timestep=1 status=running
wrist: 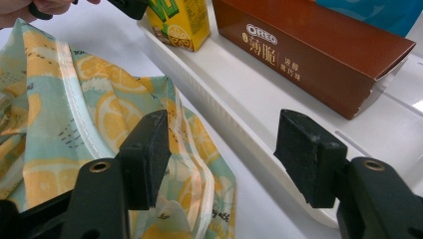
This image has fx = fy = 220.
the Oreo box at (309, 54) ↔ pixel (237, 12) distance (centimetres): 8.9
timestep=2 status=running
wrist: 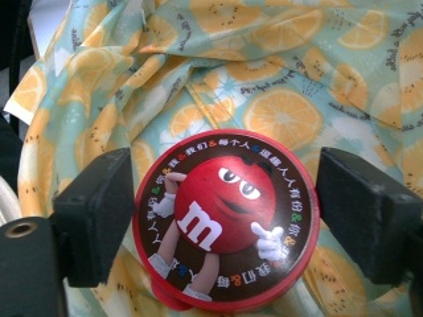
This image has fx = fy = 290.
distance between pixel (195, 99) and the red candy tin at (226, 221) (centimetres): 13.7
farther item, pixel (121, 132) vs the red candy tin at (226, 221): pixel (121, 132)
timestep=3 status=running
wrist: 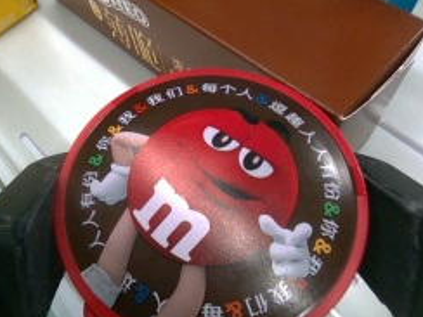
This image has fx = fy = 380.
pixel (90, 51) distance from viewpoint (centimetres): 20.3
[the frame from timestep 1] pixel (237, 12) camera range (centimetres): 22.0
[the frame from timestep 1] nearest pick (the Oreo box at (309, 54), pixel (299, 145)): pixel (299, 145)
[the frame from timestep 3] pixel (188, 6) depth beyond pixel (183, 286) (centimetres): 6.6
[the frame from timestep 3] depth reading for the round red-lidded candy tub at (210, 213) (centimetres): 7.7
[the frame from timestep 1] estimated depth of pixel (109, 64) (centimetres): 14.2
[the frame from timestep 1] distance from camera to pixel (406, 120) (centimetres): 18.0
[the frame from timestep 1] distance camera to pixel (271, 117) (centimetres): 20.4
